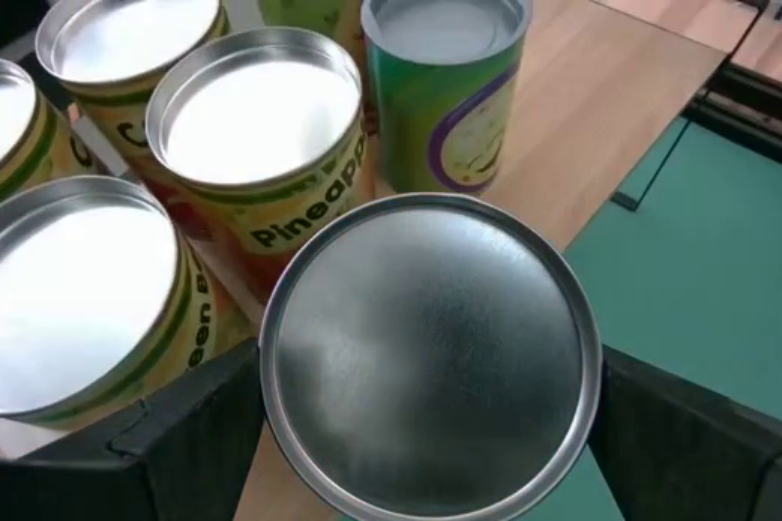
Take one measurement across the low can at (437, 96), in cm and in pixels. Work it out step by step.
Physical span ~ 5.3 cm
Edge pixels: (375, 96), (512, 96)
Apparent span = 512 - 375 = 137 px
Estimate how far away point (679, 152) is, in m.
0.416
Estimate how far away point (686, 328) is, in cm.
34.5
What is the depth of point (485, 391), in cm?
9.4
